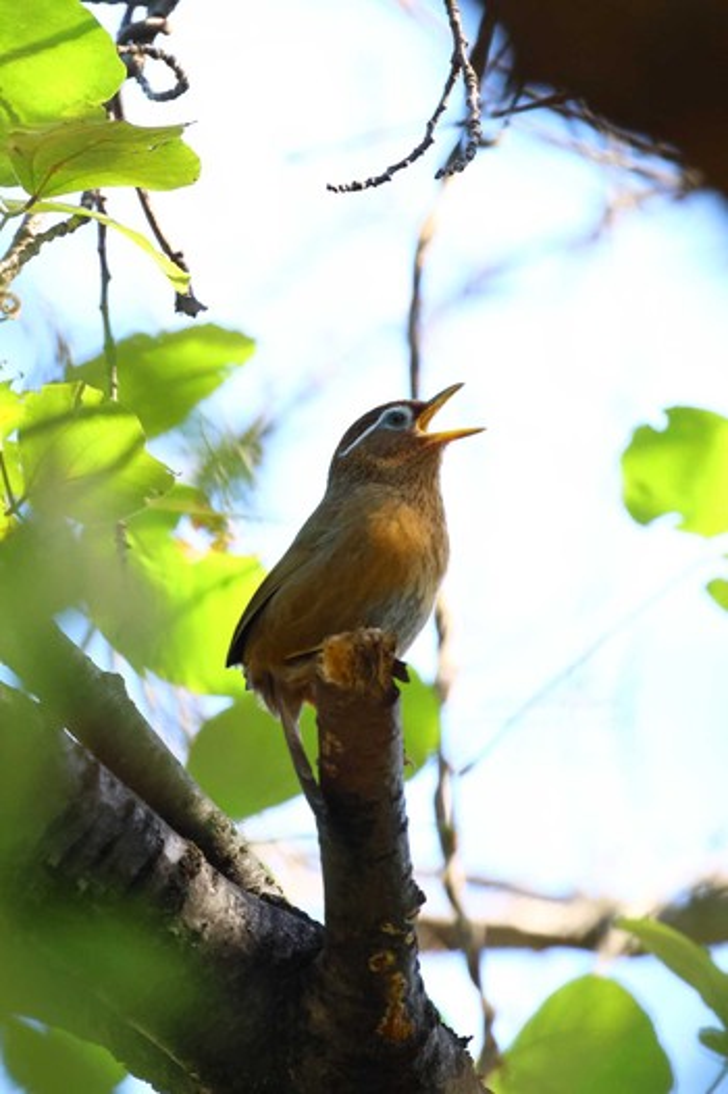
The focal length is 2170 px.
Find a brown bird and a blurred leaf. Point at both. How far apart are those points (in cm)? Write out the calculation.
Brown bird: at (352, 562), depth ≈ 105.0 cm
Blurred leaf: at (265, 756), depth ≈ 82.2 cm
Difference across the image ≈ 7.8 cm
Depth difference = 105.0 - 82.2 = 22.8 cm
Straight-line distance = √(difference across the image² + depth difference²) = √(7.8² + 22.8²) = 24.1 cm
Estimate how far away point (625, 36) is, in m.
0.520
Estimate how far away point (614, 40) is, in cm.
52.1
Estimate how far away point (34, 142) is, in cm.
69.4
